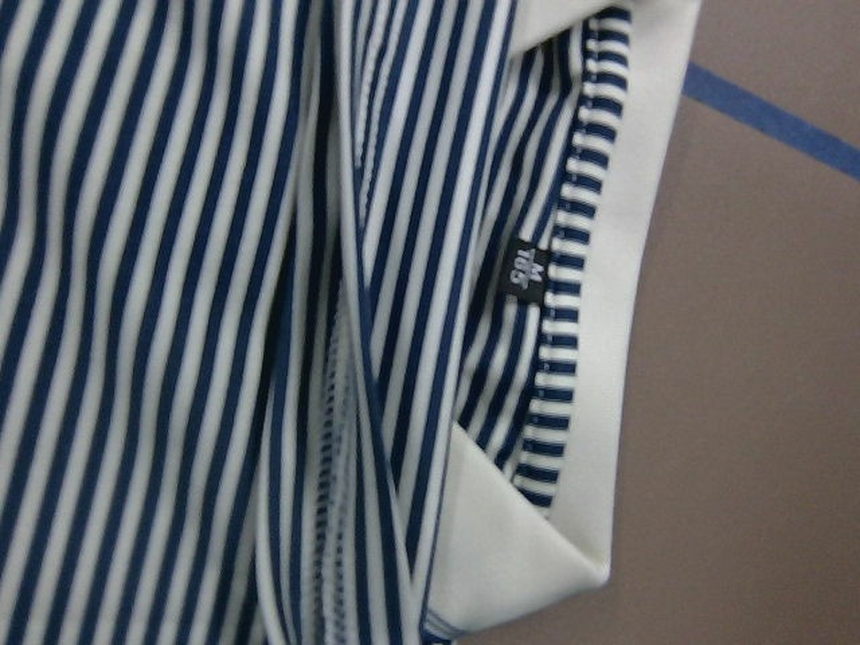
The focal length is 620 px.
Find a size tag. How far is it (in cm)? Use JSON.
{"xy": [524, 268], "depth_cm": 15.2}
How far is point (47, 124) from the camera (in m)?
0.119
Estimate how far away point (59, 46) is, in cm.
11.9
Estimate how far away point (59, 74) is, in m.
0.119
